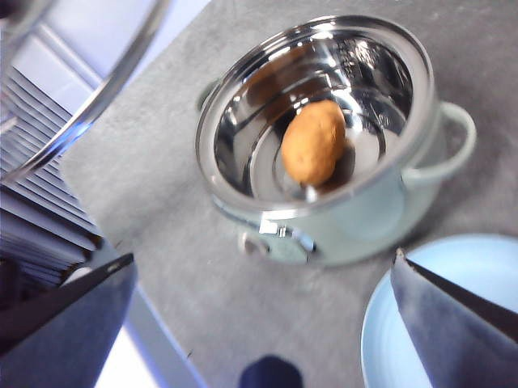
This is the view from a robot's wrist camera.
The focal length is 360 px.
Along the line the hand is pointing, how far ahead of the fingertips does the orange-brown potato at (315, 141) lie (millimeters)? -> Approximately 244 mm.
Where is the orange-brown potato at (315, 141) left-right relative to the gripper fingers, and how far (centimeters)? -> 5.1 cm to the right, more or less.
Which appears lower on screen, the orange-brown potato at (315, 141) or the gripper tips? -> The gripper tips are lower in the picture.
